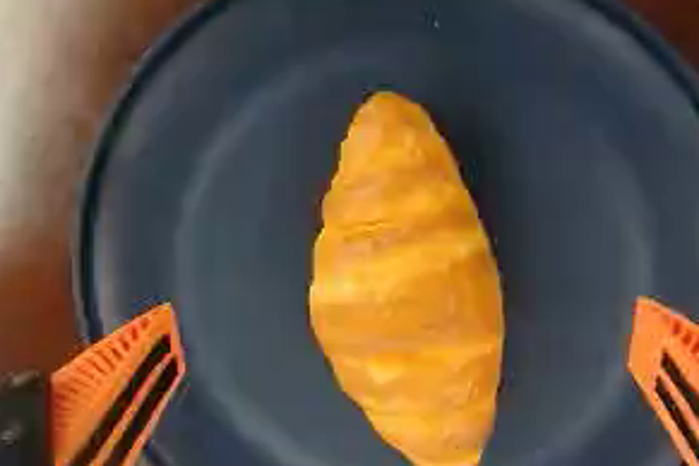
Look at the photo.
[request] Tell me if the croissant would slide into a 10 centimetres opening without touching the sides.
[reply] Yes
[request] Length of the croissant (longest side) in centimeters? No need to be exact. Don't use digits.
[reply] Thirteen centimetres
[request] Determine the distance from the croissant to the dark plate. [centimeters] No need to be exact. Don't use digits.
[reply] Eight centimetres
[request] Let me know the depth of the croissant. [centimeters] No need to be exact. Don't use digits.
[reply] Eighteen centimetres
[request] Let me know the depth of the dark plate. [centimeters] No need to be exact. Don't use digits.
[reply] Twenty-one centimetres
